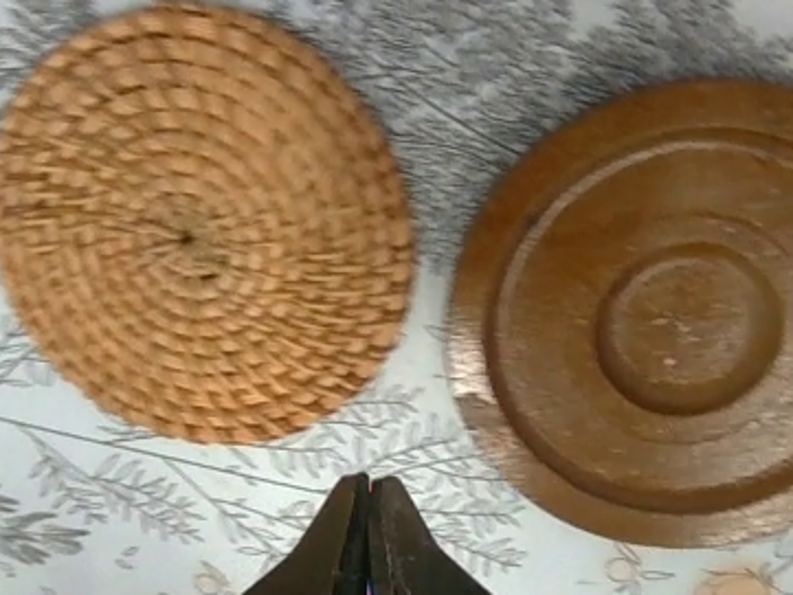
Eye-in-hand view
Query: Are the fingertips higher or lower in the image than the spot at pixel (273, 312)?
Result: Lower.
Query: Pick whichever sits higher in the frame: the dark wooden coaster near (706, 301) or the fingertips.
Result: The dark wooden coaster near (706, 301).
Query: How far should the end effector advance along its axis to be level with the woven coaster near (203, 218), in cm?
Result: Around 7.9 centimeters.
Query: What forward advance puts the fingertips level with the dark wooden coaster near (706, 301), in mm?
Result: Around 54 millimeters.
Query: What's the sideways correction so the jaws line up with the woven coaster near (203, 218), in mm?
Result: Left 40 millimeters.
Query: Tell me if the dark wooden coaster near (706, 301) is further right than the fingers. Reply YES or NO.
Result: YES.
